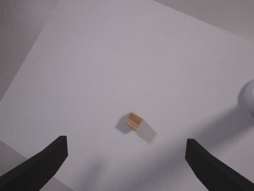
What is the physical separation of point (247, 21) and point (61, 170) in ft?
1.488

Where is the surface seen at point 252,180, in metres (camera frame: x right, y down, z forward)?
(0.212, 0.143, 0.223)

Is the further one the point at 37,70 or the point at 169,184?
the point at 37,70

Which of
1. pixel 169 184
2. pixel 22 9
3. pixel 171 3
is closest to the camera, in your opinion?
pixel 169 184

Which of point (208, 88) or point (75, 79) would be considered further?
point (75, 79)

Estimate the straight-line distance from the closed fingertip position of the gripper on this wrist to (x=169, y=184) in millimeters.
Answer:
177

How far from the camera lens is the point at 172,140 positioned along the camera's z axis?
24.2 centimetres

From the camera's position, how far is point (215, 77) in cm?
24.5

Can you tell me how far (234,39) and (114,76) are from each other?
0.237 metres

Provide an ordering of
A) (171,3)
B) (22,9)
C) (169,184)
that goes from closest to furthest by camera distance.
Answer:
(169,184), (171,3), (22,9)

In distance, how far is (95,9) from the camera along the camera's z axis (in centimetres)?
28.1

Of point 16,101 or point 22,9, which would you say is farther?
point 22,9

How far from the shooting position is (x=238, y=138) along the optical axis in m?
0.231

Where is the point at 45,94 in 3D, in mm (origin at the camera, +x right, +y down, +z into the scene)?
(-168, -3, 274)

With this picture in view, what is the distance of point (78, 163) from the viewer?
0.255 m

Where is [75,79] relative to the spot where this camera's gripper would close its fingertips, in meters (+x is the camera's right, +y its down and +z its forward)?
(-0.105, -0.080, 0.150)

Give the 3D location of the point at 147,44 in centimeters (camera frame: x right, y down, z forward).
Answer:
(4.1, -10.1, 26.3)

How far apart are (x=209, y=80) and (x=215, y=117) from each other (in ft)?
0.225

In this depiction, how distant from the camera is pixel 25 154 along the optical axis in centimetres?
26.7

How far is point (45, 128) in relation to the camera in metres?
0.268

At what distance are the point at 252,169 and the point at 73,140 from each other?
12.76 inches

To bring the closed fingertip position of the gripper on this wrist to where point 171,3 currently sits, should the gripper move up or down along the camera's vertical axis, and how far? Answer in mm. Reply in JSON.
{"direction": "up", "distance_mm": 232}

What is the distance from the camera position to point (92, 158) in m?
0.253

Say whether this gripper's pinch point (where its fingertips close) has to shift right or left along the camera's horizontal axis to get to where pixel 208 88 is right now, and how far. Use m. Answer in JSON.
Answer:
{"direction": "right", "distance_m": 0.150}

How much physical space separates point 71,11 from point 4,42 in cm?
16.6

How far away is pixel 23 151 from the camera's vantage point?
268mm

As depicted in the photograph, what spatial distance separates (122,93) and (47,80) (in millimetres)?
161
